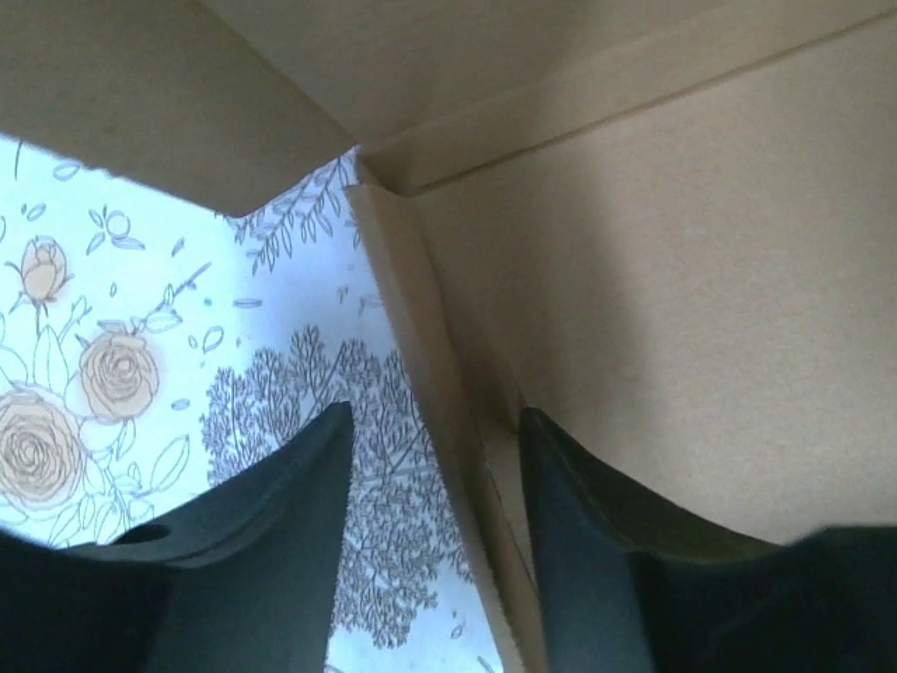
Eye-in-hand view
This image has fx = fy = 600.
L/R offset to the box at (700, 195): 2.4 in to the right
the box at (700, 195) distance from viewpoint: 5.5 in
